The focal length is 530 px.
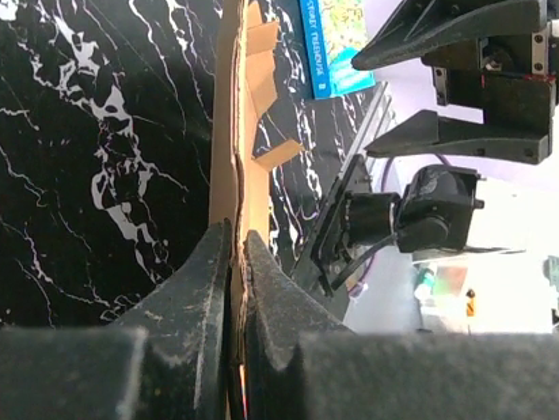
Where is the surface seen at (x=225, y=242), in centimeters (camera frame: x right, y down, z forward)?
(-1.3, 0.8, 12.6)

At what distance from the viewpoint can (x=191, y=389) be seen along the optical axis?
49 millimetres

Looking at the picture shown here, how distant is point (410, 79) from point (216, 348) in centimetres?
80.8

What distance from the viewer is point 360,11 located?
0.655m

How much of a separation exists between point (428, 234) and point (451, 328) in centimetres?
46.2

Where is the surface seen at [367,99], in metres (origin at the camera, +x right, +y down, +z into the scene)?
(0.124, -0.158, 0.762)

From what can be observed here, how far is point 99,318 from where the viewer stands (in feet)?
0.972

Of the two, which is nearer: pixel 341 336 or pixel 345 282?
pixel 341 336

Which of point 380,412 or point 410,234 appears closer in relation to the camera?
point 380,412

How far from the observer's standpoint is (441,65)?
407 millimetres

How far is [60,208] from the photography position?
0.895ft

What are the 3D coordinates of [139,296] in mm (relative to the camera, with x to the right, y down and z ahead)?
(-86, 53, 326)

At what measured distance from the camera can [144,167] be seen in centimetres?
33.2

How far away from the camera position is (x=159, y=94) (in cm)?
34.8

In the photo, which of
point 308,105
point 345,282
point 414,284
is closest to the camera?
point 308,105

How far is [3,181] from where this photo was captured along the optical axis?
0.795 ft

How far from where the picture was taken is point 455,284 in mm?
969

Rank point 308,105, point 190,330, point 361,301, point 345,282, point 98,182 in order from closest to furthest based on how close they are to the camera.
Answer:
point 190,330 < point 98,182 < point 308,105 < point 345,282 < point 361,301

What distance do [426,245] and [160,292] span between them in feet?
1.680

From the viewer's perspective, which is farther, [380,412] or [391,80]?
[391,80]

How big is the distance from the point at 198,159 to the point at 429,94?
0.548 meters

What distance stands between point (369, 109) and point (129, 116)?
0.505m

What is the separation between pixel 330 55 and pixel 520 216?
25.5cm
